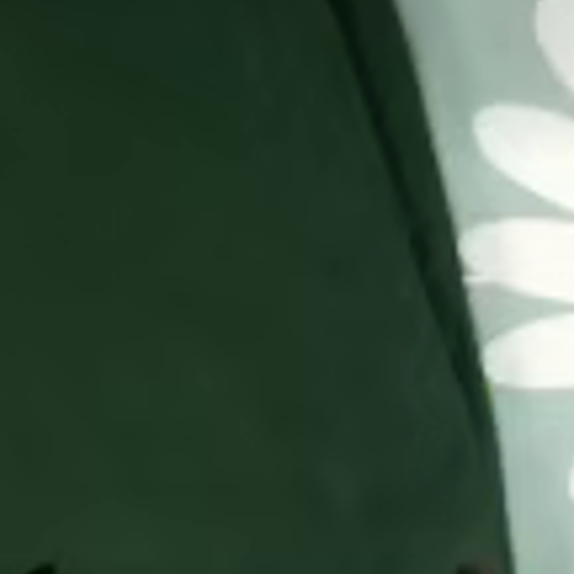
- the surface at <422, 23> camera distance: 20.2 centimeters
- estimated depth of the surface at <294, 411>: 24.1 centimeters
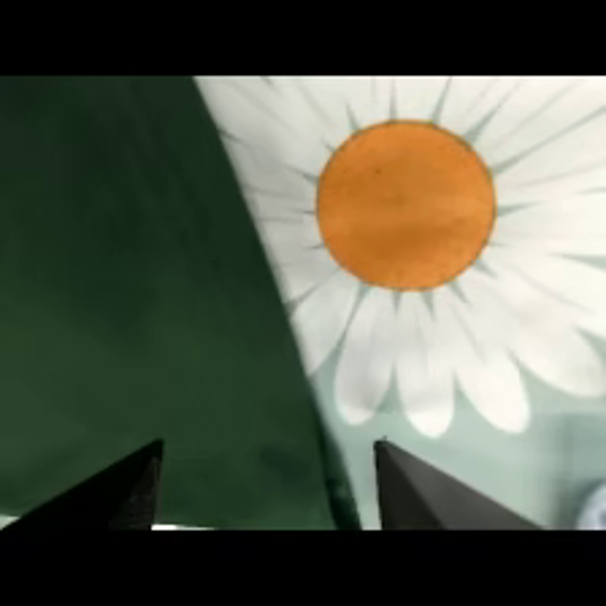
- the surface at <309, 312> camera distance: 16.1 centimeters
- estimated depth of the surface at <258, 339>: 17.1 centimeters
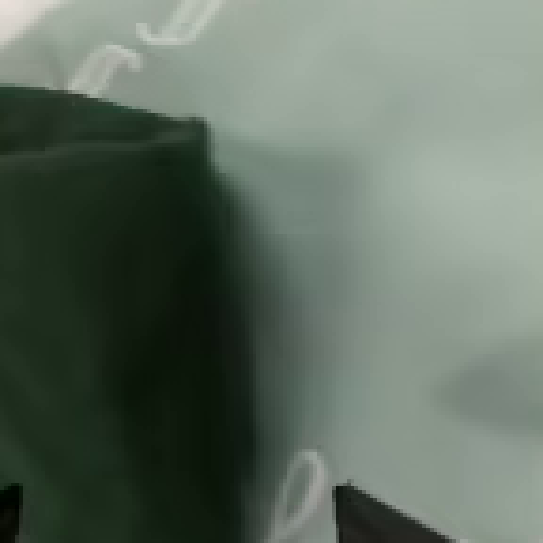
- the surface at <115, 299> camera distance: 19.3 centimeters
- estimated depth of the surface at <397, 461>: 17.0 centimeters
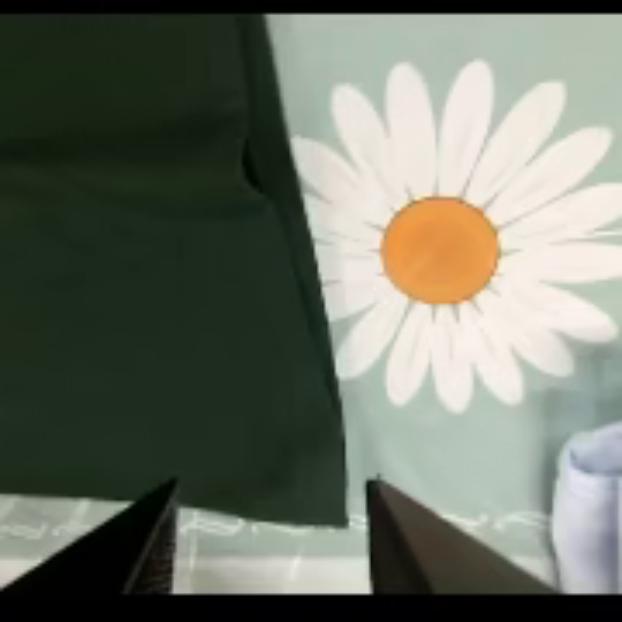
- the surface at <602, 416> camera distance: 28.9 centimeters
- estimated depth of the surface at <399, 50>: 24.8 centimeters
